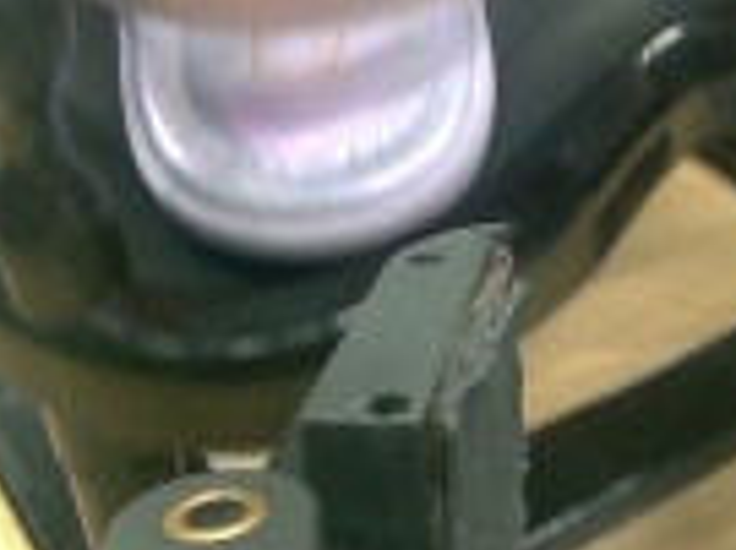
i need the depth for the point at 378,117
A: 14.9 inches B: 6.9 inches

B

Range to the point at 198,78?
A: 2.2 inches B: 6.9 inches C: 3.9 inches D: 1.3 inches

B

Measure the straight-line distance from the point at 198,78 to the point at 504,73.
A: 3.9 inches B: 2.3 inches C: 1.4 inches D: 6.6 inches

B

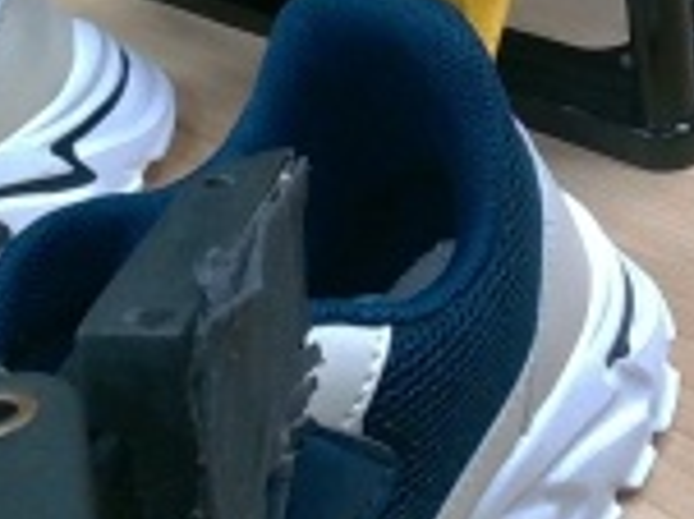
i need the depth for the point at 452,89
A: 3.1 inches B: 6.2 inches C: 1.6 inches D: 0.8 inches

B

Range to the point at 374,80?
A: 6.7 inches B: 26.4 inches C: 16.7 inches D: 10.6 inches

A

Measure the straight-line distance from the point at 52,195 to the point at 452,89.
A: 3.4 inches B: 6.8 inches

B

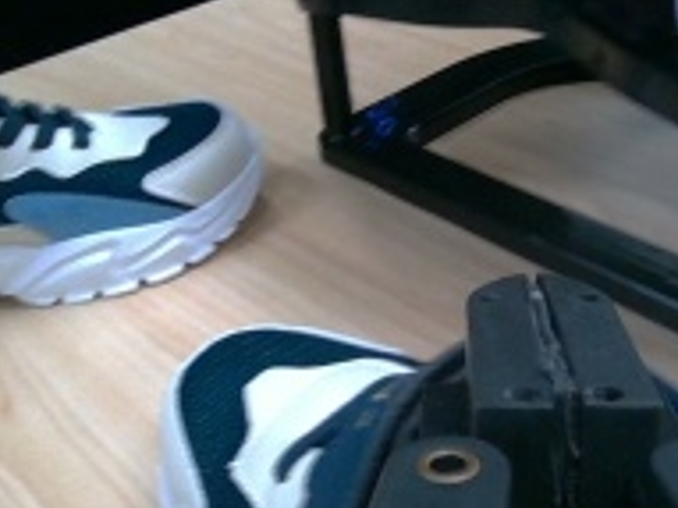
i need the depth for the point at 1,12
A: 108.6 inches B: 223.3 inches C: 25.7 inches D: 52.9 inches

C

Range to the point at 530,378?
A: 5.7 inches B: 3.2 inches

B

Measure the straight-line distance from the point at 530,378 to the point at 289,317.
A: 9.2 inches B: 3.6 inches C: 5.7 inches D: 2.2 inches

A

